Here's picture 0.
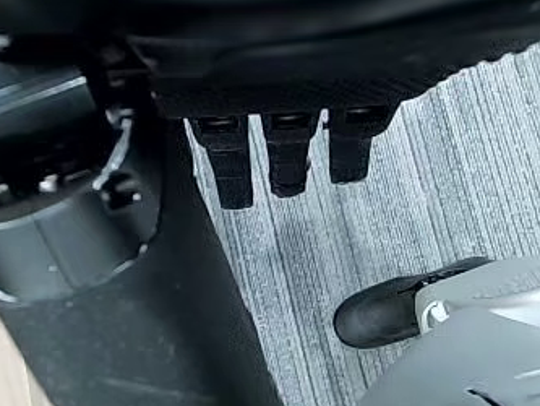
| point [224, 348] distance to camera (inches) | 3 |
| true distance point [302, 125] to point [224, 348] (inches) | 2 |
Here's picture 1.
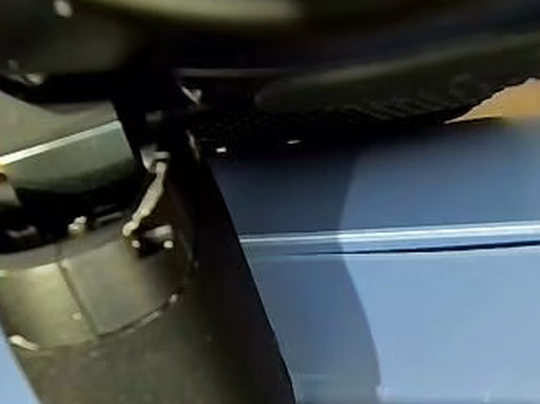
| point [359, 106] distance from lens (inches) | 3 |
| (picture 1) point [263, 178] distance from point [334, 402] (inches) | 2 |
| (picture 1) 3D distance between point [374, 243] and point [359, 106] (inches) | 1 |
